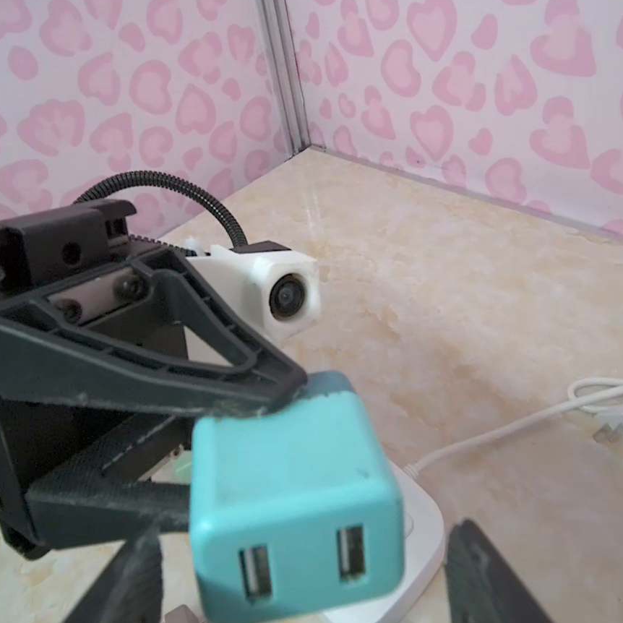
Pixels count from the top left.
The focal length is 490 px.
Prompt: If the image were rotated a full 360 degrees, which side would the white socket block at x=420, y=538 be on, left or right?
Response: right

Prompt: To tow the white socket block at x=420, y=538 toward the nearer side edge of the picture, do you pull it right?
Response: yes

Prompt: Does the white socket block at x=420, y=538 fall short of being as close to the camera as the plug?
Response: yes

